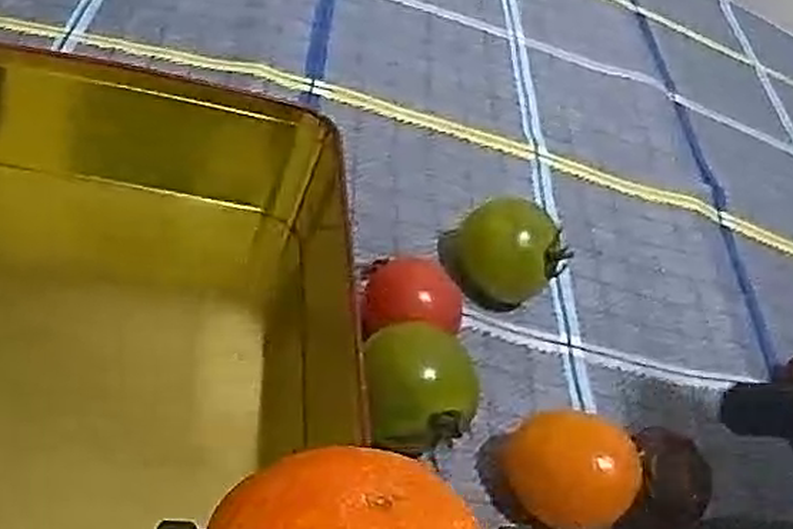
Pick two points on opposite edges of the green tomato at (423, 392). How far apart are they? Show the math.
True size ≈ 3.5 cm
Edge pixels: (415, 321), (430, 449)
Apparent size = √((430 - 415)² + (449 - 321)²) = 129 px
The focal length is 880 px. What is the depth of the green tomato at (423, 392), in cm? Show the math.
Distance from the camera = focal length · true size / apparent size = 880 · 3.5 / 129 = 23.9 cm
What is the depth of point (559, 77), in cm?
43.5
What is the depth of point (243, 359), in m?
0.26
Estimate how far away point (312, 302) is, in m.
0.26
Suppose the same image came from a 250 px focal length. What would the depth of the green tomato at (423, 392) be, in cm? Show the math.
Distance from the camera = focal length · true size / apparent size = 250 · 3.5 / 129 = 6.8 cm
